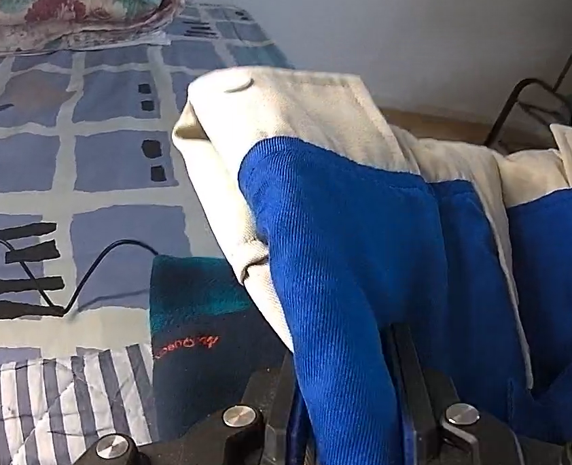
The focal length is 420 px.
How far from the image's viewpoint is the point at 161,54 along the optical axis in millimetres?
709

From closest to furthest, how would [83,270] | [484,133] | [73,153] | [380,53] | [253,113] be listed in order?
[253,113] < [83,270] < [73,153] < [380,53] < [484,133]

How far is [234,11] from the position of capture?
105.4 centimetres

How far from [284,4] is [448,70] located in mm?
747

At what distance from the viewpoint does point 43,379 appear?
24.4 centimetres

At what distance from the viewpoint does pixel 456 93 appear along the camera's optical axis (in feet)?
5.206

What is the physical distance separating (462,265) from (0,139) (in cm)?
52.7

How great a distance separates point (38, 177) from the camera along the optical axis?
1.315ft

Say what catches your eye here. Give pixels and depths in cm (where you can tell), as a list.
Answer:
- blue-and-cream jacket (380,235)
- cable (88,274)
- teal fleece (197,289): 24.6 cm

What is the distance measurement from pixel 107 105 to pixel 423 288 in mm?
544

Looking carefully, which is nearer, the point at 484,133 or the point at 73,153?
the point at 73,153

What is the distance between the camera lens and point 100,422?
0.235 metres

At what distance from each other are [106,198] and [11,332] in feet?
0.585

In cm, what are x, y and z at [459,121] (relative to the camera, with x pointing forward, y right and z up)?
(170.8, 76.2, 50.0)

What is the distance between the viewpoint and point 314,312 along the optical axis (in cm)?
9.1

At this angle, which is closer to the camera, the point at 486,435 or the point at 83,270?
the point at 486,435

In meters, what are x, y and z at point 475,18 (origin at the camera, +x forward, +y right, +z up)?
(1.340, 0.702, 0.833)

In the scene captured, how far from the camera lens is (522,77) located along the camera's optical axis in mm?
1618
